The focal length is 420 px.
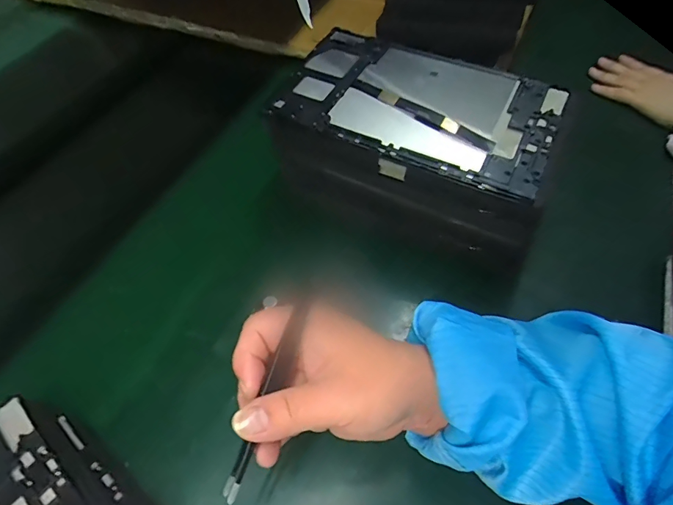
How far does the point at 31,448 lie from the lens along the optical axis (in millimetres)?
280

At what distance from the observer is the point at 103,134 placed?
64.4 cm

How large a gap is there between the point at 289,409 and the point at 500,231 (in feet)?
0.735

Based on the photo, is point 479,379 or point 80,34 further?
point 80,34

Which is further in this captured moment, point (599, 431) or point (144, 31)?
point (144, 31)

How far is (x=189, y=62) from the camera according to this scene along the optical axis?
0.667 metres

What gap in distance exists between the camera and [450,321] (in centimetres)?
24.9

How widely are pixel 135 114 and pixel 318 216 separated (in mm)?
409

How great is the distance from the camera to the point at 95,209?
66.1cm

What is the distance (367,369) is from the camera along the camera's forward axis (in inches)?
9.35

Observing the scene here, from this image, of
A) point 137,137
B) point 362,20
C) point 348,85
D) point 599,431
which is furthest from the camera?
point 137,137

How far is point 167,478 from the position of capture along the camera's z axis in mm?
305

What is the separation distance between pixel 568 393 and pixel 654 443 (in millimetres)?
59

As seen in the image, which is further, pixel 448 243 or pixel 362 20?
pixel 362 20

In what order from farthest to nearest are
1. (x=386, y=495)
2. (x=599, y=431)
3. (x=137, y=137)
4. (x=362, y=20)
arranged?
(x=137, y=137)
(x=362, y=20)
(x=386, y=495)
(x=599, y=431)

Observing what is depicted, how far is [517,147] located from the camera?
13.02 inches

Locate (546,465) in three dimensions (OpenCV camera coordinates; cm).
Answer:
(12.6, 12.8, 25.4)

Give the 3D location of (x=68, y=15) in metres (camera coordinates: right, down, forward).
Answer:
(-0.460, -0.406, 0.727)

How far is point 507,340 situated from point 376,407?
0.299 ft

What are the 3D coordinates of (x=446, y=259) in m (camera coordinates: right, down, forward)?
(0.107, 0.007, 0.409)

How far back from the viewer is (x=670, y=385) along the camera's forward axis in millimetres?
239

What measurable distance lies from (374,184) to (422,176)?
0.161ft

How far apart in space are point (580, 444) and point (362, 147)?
9.74 inches
